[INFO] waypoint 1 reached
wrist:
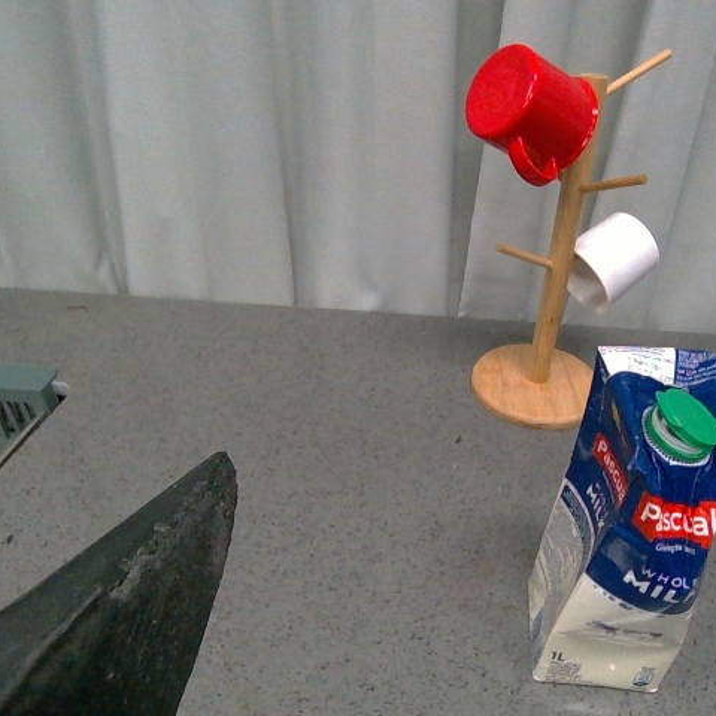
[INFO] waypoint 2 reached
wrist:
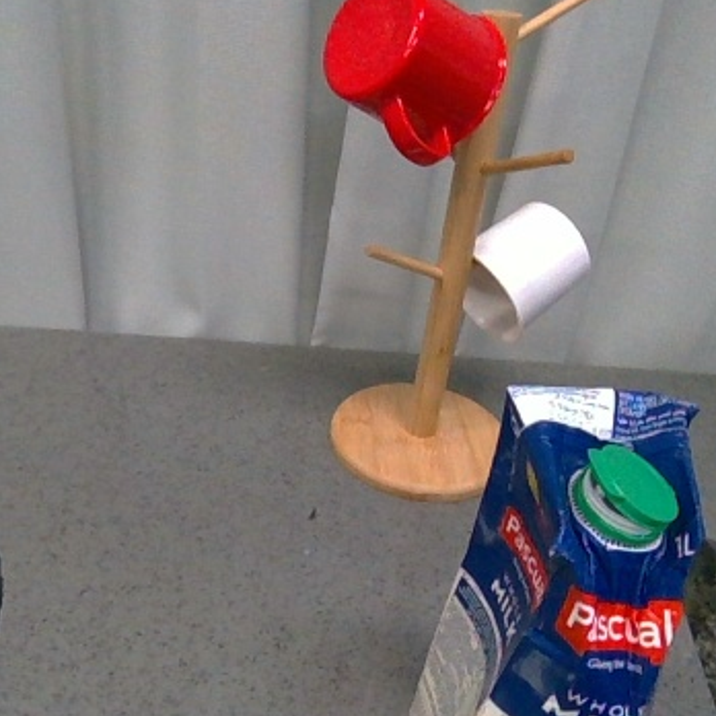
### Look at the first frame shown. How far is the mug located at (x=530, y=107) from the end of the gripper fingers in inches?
13.8 in

